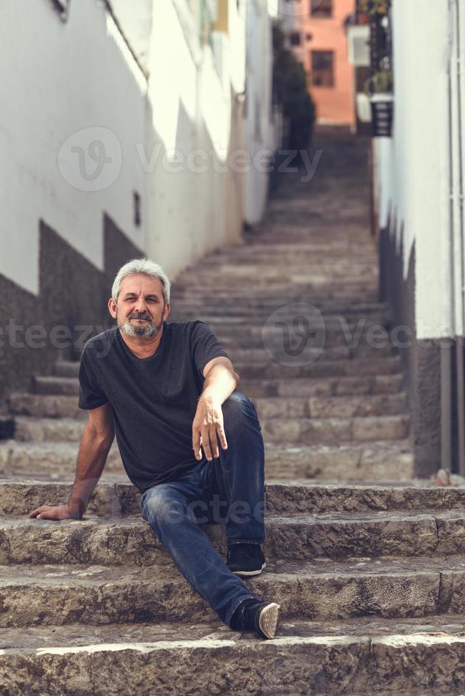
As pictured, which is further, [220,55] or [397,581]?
[220,55]

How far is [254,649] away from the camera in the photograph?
2917 millimetres

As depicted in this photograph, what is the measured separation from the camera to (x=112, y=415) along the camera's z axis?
3.61 m

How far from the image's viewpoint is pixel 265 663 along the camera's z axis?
115 inches

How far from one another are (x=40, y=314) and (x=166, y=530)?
3.76m

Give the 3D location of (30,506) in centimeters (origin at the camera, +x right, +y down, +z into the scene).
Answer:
(-77, 60, 377)

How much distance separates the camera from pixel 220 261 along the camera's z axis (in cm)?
1232

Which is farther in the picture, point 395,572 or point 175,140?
point 175,140

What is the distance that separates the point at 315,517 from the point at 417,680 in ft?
2.89

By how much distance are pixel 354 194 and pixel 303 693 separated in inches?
629

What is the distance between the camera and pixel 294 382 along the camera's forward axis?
6.66 meters

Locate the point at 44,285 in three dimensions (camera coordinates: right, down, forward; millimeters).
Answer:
(-1294, -429, 6811)

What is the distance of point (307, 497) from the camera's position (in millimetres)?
3821

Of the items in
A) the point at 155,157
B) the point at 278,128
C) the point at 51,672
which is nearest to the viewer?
the point at 51,672

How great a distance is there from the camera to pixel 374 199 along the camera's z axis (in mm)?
13400

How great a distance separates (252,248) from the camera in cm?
1308

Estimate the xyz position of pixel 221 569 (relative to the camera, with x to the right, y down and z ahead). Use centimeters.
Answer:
(-3, 69, 305)

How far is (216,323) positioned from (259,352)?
0.98 meters

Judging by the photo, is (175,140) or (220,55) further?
(220,55)

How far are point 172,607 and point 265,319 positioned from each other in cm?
525

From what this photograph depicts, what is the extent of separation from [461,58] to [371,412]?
7.46 feet

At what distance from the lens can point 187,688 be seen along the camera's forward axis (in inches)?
114

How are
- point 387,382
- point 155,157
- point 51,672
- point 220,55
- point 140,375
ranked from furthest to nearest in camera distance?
point 220,55
point 155,157
point 387,382
point 140,375
point 51,672
